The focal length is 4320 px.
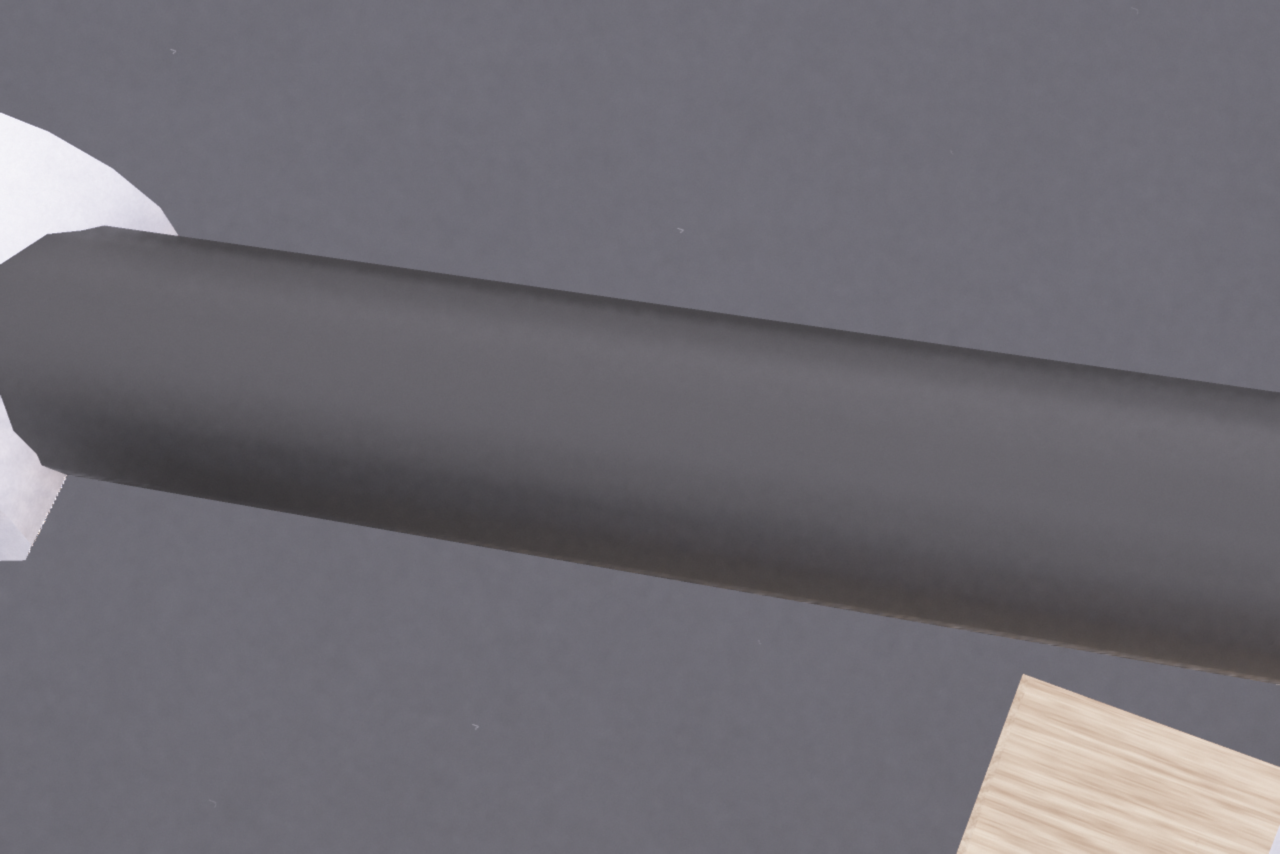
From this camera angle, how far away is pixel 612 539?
698mm

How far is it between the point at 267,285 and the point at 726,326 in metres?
0.083

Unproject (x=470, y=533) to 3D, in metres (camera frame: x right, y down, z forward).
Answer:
(-0.028, 0.018, 0.715)

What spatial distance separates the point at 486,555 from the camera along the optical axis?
165.7 centimetres

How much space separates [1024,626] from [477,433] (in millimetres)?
96

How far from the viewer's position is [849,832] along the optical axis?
1.618m

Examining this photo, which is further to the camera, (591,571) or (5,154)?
(591,571)

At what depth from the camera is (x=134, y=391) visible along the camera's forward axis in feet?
2.398

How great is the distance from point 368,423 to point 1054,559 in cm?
12.2

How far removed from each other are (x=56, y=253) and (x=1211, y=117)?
1.029 meters

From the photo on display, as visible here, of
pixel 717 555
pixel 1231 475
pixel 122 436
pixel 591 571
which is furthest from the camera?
pixel 591 571

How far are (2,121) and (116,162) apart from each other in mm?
964

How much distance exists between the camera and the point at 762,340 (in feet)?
2.268

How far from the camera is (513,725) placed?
163.3 cm

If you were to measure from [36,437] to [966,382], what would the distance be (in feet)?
0.563

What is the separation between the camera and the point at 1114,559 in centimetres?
65.4

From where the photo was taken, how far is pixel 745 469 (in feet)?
2.233

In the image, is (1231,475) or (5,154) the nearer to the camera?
(1231,475)

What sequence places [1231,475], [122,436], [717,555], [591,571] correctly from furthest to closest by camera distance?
1. [591,571]
2. [122,436]
3. [717,555]
4. [1231,475]

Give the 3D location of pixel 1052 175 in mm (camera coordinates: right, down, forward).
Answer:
(163, -100, 1710)

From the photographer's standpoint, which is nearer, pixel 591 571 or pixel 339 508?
pixel 339 508

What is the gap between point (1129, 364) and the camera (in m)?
1.682

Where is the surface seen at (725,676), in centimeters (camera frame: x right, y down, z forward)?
(3.2, 9.5, 163.9)
